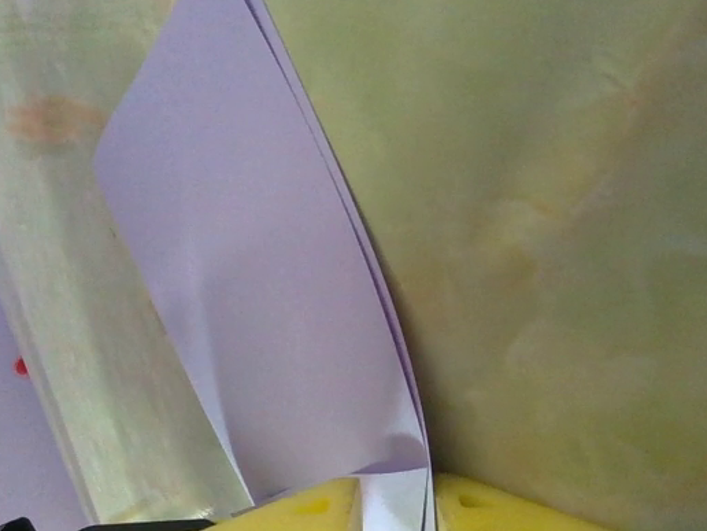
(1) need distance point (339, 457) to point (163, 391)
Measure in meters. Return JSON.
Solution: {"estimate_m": 0.118}
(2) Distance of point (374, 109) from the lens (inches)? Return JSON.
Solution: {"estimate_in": 3.1}
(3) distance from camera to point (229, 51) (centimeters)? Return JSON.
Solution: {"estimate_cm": 10.4}
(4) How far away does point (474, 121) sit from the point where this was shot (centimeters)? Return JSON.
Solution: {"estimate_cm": 6.7}
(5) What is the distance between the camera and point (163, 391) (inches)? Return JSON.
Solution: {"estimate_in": 8.1}
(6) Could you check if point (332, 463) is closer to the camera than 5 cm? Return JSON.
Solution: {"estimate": false}
